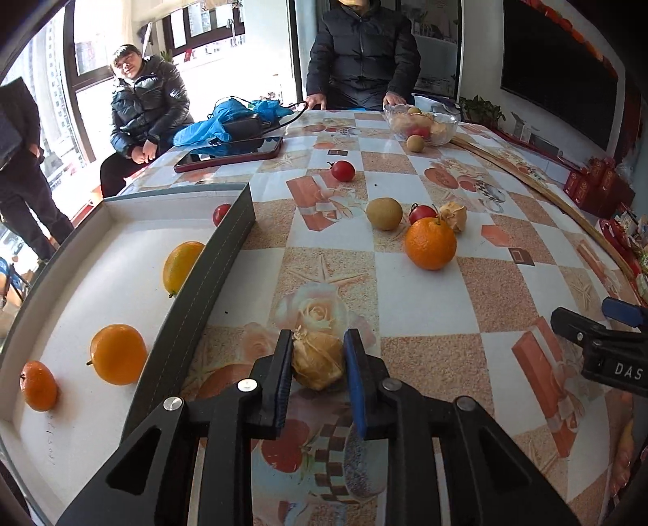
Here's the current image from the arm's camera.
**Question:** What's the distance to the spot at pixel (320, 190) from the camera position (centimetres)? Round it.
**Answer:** 23 centimeters

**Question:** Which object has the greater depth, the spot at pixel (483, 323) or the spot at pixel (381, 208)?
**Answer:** The spot at pixel (381, 208)

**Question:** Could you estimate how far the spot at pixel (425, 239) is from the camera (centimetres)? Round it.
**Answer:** 14 centimeters

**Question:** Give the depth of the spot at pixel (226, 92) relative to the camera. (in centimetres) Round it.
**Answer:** 106 centimeters

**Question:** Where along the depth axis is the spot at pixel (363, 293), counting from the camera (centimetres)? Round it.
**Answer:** 15 centimeters

